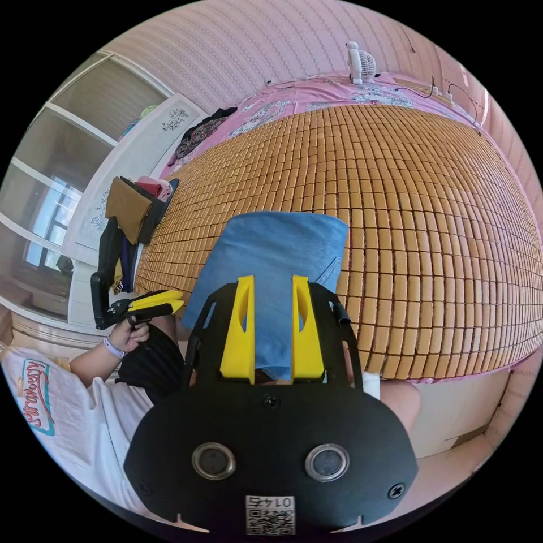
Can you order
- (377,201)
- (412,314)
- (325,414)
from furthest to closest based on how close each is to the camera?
1. (377,201)
2. (412,314)
3. (325,414)

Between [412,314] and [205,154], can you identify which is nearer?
[412,314]

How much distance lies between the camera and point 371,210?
258mm

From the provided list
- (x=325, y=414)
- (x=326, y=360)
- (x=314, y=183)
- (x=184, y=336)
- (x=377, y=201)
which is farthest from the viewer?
(x=184, y=336)

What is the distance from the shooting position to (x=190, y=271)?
451mm

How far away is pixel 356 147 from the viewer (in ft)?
1.017

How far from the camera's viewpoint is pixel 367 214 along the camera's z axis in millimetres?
261

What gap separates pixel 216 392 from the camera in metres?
0.046

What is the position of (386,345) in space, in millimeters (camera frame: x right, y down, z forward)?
(179, 108, 197)

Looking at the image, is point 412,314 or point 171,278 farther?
point 171,278

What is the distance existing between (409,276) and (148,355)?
648mm

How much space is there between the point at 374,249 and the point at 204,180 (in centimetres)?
71.7

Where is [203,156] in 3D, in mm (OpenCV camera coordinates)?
(-418, -721, 742)

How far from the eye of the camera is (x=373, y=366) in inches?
7.75

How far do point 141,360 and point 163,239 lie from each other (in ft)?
1.723

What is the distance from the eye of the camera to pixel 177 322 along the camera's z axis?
0.599 meters

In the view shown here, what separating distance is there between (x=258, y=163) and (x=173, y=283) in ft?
1.653

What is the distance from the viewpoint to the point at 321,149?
0.359 meters

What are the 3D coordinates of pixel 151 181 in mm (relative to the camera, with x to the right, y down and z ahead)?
(-696, -546, 650)

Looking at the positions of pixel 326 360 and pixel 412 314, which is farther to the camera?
pixel 412 314

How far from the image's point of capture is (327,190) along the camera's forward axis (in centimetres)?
31.3

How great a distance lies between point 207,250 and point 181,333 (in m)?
0.412

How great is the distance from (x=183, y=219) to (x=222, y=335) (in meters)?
0.662
